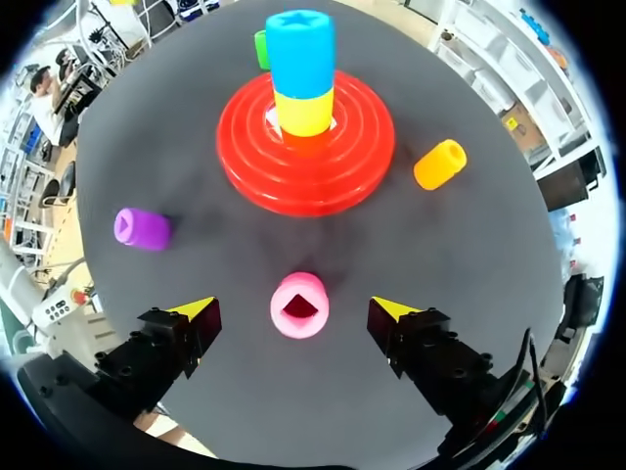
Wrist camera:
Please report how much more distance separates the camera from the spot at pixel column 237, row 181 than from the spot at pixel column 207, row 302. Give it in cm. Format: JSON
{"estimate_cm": 7.3}
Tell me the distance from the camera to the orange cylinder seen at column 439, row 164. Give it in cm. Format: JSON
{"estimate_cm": 13.9}
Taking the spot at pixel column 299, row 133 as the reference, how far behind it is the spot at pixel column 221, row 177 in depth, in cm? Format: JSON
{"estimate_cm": 2.6}
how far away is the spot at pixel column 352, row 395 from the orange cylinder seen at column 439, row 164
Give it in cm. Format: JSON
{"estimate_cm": 22.5}
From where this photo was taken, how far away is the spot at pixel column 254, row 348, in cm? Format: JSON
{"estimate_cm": 16.0}
